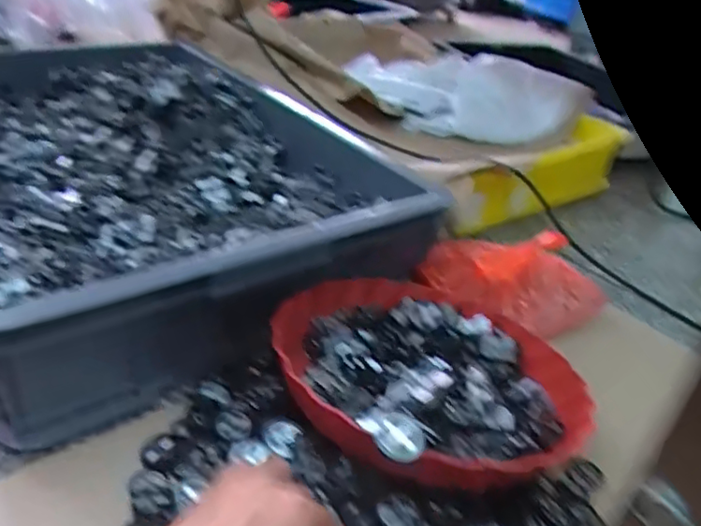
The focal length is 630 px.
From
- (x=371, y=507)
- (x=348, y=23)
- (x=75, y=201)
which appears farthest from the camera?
(x=348, y=23)

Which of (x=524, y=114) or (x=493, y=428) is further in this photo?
(x=524, y=114)

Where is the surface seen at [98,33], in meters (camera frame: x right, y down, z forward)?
(-0.436, -0.398, 1.094)

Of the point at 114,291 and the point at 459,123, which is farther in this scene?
the point at 459,123

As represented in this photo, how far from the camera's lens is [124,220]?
2.207ft

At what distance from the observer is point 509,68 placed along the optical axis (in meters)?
1.017

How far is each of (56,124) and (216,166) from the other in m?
0.225

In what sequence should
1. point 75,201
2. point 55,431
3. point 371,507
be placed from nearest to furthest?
point 371,507
point 55,431
point 75,201

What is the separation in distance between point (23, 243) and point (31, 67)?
0.334m

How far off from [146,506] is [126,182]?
39.6cm

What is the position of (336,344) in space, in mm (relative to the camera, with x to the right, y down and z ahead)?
(-12, 68, 523)

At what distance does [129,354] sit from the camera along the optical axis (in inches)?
18.15

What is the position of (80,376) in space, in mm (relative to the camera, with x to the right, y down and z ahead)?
(-190, 80, 446)

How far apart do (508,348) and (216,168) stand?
41.8 centimetres

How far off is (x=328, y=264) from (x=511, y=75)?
2.044 ft

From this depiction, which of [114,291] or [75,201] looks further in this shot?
[75,201]

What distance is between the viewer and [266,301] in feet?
1.669

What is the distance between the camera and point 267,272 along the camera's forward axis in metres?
0.489

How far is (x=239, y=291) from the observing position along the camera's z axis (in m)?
0.480

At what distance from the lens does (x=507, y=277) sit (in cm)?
59.8

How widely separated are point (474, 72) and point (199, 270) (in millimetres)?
697

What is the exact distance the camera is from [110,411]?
0.478 m

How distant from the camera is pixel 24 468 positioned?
43.8 centimetres
